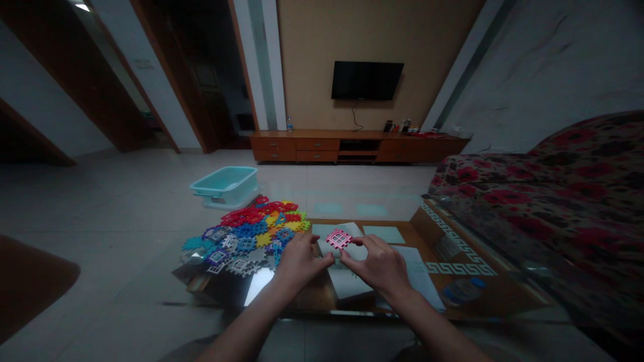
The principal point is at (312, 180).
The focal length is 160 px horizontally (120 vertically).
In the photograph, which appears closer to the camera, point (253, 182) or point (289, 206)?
point (289, 206)

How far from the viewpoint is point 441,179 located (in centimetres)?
121.3

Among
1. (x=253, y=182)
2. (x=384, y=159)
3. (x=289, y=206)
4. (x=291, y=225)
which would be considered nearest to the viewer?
(x=291, y=225)

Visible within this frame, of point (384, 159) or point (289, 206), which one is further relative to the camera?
point (384, 159)

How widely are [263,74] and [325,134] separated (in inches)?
39.63

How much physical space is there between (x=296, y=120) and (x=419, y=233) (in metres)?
1.914

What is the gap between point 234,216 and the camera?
560mm

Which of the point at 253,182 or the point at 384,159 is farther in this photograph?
the point at 384,159

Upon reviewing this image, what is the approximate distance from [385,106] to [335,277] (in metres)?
2.268

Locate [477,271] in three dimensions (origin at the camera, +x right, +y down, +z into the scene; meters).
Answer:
(0.451, 0.331, 0.426)

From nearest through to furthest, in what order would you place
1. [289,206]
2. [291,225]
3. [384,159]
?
1. [291,225]
2. [289,206]
3. [384,159]

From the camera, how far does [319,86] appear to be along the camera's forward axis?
5.621 feet

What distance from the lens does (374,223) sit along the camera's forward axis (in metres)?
1.022

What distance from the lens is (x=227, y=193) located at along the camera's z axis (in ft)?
1.973

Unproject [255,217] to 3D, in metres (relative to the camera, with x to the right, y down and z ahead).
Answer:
(-0.206, 0.174, 0.550)

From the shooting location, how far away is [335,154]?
196.5 centimetres

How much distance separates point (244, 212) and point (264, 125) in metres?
1.837

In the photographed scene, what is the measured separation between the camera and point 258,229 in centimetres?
50.6

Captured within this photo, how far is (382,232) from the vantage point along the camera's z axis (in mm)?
538

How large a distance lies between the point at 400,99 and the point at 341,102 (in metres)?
0.704

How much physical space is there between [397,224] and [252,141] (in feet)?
5.928

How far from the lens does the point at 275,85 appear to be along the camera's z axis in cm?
167.3

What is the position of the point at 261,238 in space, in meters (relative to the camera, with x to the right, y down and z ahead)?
(-0.161, 0.239, 0.486)
